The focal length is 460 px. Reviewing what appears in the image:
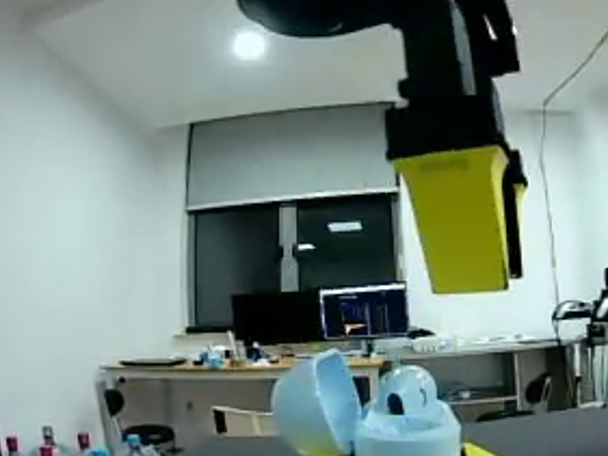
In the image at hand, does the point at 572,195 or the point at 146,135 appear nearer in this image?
the point at 572,195

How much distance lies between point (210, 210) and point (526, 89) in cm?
243.6

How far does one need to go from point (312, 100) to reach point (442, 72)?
3153 mm

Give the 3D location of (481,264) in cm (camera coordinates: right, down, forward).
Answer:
(4.8, 1.0, 11.7)

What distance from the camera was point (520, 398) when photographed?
7.306 ft

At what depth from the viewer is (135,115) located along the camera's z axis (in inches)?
124.65

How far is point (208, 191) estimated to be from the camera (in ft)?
11.055

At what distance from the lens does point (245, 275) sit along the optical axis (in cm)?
325.0

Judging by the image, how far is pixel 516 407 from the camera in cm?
225.6

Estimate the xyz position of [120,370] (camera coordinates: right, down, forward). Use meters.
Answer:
(-1.095, 0.773, 2.393)

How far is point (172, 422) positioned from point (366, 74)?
2648 mm

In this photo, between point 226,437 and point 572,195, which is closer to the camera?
point 226,437

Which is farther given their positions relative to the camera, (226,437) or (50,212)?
(50,212)

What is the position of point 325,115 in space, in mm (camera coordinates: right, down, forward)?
(138, -828, 3296)

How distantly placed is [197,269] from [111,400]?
1331mm

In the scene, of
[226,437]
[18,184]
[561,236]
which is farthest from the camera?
[561,236]

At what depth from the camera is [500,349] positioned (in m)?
2.208

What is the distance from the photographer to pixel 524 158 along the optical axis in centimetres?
297.5

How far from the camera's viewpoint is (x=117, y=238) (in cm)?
289.8

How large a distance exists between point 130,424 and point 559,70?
12.446ft

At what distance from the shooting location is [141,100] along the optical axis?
9.716 ft

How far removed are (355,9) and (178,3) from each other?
223.8 centimetres

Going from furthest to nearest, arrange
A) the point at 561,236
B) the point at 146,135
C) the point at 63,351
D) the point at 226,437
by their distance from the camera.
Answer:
the point at 146,135, the point at 561,236, the point at 63,351, the point at 226,437
